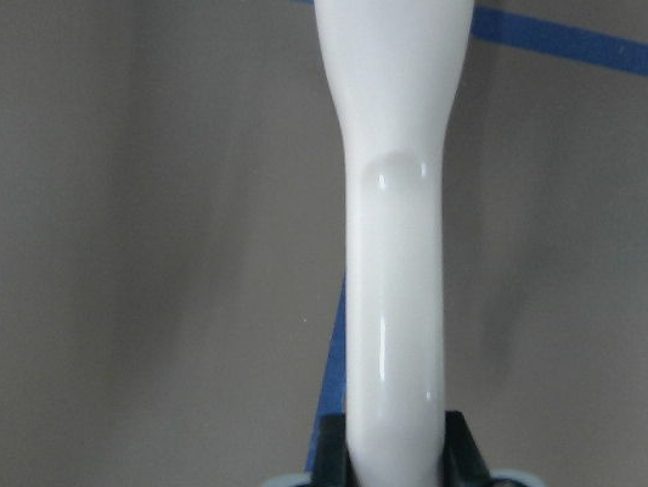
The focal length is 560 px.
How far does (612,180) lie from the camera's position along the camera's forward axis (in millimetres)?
194

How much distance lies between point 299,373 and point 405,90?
0.124 metres

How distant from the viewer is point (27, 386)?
0.218 metres

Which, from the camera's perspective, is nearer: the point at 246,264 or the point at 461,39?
the point at 461,39

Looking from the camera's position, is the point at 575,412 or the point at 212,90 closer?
the point at 212,90

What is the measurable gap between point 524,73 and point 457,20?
0.203 feet

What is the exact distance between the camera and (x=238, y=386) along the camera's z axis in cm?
21.8

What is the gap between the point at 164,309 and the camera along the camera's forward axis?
209 millimetres

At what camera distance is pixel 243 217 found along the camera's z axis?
0.655 ft

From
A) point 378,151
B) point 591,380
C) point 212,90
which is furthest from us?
point 591,380

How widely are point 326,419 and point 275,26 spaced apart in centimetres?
12.3

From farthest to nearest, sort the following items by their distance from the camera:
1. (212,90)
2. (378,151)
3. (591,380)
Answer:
1. (591,380)
2. (212,90)
3. (378,151)

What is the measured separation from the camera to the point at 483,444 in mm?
224

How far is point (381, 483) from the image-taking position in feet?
0.431

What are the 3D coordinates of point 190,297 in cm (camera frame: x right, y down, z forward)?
(-4.9, 2.0, 20.8)

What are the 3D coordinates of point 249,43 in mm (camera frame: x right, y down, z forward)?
(-24, -65, 184)

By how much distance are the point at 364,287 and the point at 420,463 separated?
0.142 ft

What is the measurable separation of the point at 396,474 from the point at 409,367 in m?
0.025

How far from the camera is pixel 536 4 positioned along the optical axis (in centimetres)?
17.9

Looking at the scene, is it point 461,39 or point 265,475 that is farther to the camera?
point 265,475

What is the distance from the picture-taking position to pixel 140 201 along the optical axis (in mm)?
199

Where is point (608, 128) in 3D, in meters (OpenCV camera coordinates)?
(0.099, -0.040, 0.189)

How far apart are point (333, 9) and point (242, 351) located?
5.07 inches
